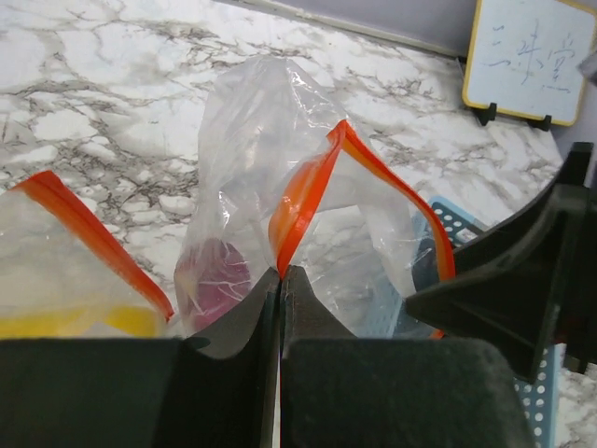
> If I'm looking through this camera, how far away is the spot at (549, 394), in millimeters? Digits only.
388
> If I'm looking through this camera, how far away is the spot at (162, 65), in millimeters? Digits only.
462
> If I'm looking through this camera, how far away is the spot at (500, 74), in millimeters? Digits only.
636
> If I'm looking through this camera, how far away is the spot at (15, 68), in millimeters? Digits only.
393
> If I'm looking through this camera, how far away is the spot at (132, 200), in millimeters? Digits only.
387
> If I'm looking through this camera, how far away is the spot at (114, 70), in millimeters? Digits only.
435
